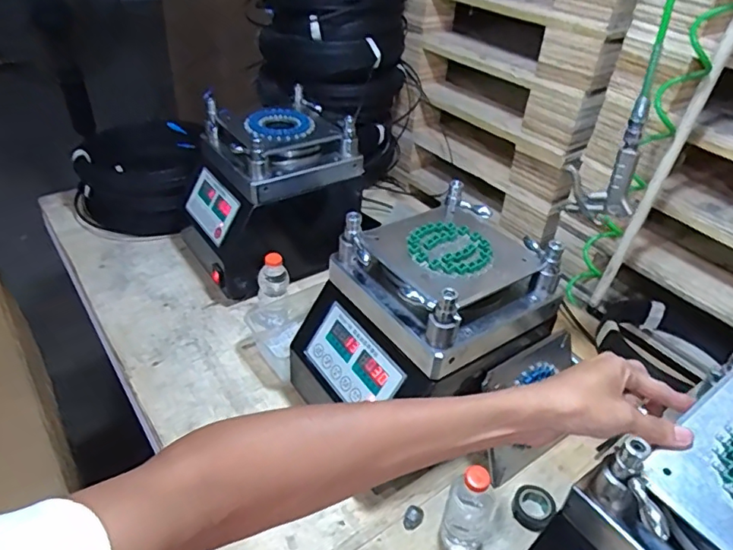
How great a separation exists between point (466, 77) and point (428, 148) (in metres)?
0.199

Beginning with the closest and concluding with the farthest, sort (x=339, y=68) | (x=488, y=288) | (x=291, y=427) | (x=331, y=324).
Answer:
1. (x=291, y=427)
2. (x=488, y=288)
3. (x=331, y=324)
4. (x=339, y=68)

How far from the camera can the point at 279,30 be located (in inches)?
48.81

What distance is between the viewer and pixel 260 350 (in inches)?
34.99

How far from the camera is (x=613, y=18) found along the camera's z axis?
0.935 meters

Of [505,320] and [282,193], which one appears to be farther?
[282,193]

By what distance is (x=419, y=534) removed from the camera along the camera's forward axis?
65.6 cm

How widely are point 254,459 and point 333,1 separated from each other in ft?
3.388

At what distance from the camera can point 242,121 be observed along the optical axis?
99.0cm

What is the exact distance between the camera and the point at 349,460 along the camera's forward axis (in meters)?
0.372

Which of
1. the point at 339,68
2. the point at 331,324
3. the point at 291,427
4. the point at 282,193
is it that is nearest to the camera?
the point at 291,427

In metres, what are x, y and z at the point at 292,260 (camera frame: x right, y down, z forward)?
(-0.147, -0.028, 1.069)

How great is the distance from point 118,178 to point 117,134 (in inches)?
8.15

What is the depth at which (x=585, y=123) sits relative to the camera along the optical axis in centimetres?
104.1

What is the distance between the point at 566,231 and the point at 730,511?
31.28 inches

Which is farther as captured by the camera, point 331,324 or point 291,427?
point 331,324

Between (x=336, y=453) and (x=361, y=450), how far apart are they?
0.019m

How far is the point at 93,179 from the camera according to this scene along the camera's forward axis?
107.9 centimetres

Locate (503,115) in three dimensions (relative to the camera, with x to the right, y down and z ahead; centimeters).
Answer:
(31.0, -36.1, 120.9)

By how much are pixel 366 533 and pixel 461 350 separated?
26.3 centimetres

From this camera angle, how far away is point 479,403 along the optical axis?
40.3 centimetres

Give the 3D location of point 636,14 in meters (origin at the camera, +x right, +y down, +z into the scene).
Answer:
(0.444, -0.428, 0.880)

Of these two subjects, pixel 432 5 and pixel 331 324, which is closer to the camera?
pixel 331 324
